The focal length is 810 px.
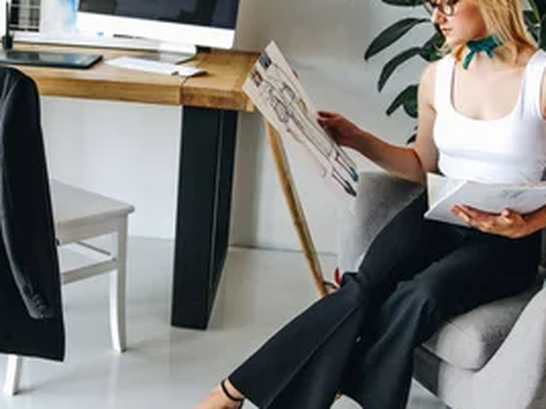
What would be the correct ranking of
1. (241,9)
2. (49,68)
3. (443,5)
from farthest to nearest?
(241,9)
(49,68)
(443,5)

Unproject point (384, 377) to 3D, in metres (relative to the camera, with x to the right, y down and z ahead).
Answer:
(0.23, 0.37, 1.80)

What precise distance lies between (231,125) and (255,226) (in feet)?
1.55

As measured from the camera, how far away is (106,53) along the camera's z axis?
2.60 metres

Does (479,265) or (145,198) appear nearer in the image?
(479,265)

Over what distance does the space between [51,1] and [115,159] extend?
659mm

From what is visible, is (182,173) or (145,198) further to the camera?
(145,198)

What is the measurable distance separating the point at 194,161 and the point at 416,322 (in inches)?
32.0

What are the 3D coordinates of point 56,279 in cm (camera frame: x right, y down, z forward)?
(-50, 17, 184)

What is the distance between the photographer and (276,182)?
303 centimetres

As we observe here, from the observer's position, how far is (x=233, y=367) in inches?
89.8

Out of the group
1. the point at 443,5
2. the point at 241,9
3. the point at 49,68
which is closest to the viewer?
the point at 443,5

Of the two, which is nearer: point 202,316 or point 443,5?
point 443,5

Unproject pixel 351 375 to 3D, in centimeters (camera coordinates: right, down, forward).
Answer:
(17, 37, 184)

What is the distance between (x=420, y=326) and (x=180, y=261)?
869 mm

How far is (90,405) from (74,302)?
0.59 meters

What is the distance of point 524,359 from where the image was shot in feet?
5.36

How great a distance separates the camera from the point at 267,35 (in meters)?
2.85

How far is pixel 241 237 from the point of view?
3121 mm

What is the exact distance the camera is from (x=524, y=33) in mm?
1787

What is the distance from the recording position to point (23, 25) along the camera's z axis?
2.73 meters

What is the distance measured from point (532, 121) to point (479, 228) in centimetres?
25

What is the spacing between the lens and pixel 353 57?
287 cm
